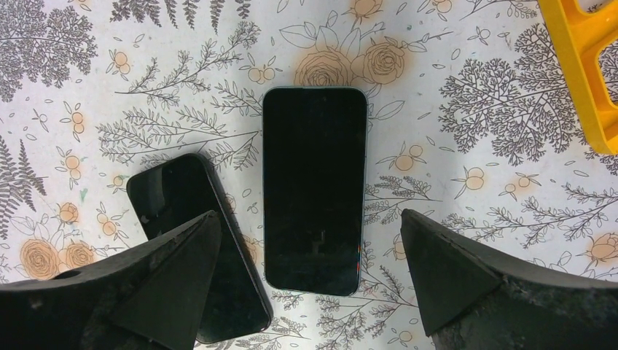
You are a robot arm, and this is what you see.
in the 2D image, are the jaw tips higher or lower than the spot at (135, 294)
higher
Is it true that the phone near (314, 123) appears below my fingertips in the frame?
no
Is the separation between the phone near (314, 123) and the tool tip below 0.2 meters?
yes
